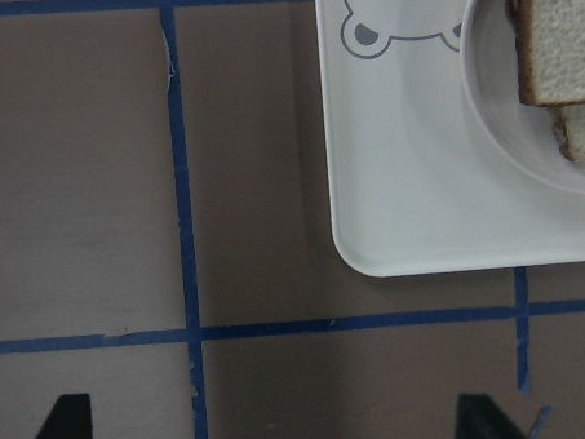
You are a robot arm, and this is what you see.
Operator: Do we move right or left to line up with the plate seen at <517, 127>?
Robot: Right.
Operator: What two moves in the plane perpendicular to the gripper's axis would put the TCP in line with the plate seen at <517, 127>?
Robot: Right by 20.0 centimeters, up by 7.7 centimeters.
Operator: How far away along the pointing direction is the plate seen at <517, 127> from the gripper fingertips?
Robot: 27.9 centimeters.
